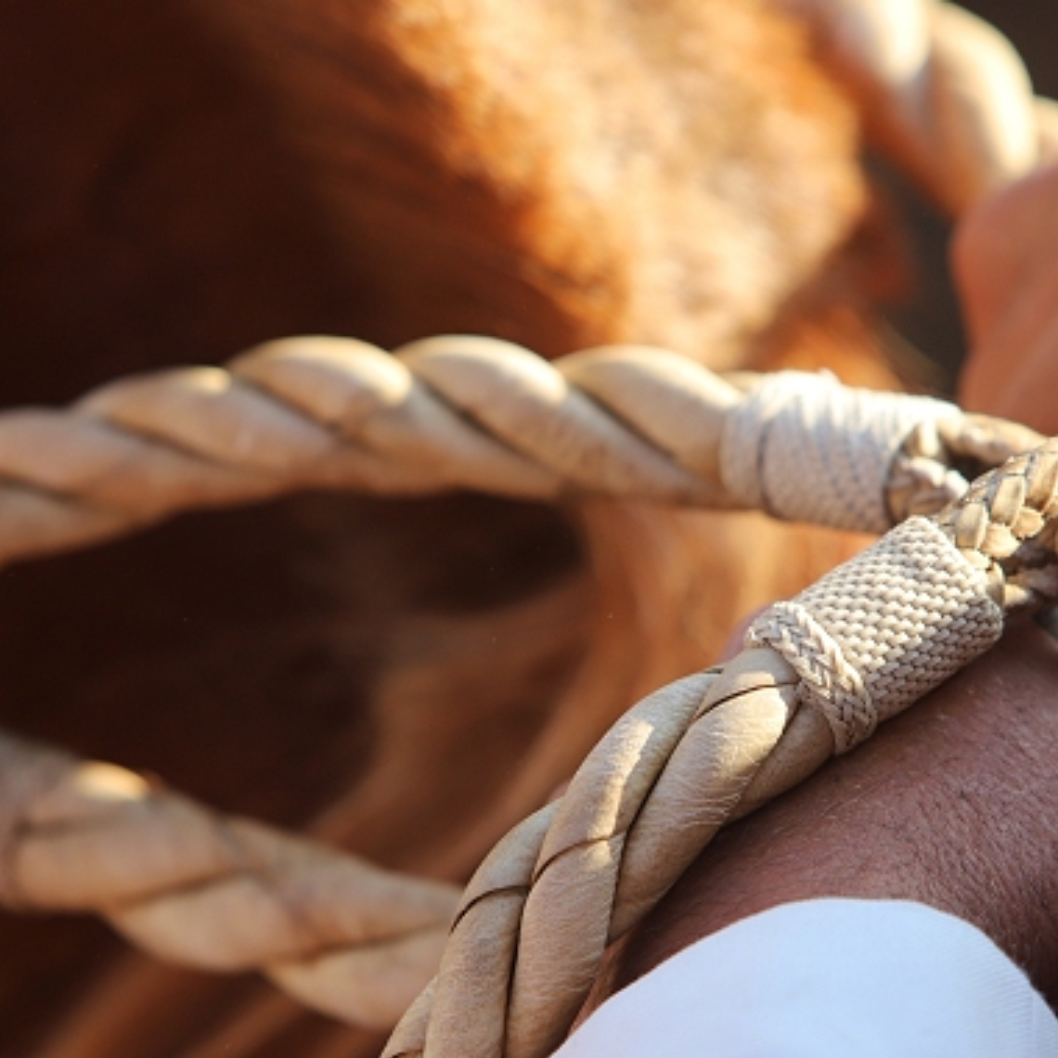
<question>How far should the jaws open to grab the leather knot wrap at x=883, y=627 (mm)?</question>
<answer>~26 millimeters</answer>
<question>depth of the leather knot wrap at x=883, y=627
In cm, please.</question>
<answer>~43.1 centimeters</answer>
